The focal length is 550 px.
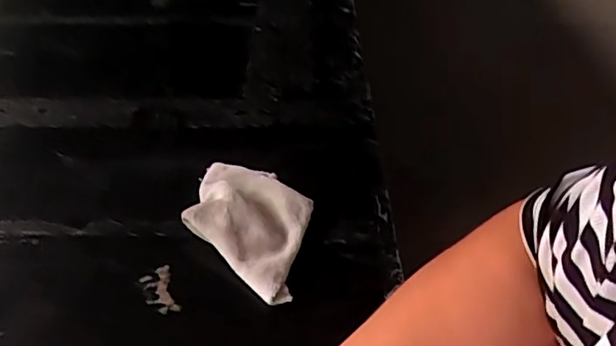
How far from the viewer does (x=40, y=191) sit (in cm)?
70.0

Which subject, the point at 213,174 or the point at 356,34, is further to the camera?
the point at 356,34

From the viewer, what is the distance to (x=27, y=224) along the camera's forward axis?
0.656m

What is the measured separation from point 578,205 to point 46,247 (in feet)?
1.792

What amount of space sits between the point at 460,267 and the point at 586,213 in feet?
0.294

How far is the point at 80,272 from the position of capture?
59.6cm

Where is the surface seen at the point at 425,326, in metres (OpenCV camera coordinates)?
(0.081, 0.105, 0.380)

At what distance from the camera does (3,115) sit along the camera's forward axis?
837mm

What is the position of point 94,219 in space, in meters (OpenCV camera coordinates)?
(-0.253, 0.056, 0.657)

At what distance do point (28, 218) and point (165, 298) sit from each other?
22.2 cm

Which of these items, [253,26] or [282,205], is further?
[253,26]

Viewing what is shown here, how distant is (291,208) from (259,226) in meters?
0.049

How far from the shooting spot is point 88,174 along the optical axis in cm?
71.5

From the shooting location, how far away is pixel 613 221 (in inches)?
11.94

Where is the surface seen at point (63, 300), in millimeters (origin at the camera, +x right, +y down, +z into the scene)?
(-250, 130, 564)

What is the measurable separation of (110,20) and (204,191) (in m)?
0.581

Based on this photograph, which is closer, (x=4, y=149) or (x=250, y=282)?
(x=250, y=282)

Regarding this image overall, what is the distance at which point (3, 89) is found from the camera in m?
0.972

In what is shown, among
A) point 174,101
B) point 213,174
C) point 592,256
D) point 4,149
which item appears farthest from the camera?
point 174,101

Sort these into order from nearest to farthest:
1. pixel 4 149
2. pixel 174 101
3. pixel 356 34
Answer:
pixel 4 149, pixel 174 101, pixel 356 34

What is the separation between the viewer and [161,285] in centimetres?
58.6

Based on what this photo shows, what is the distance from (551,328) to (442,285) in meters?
0.078

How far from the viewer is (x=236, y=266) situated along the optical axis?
1.951 feet
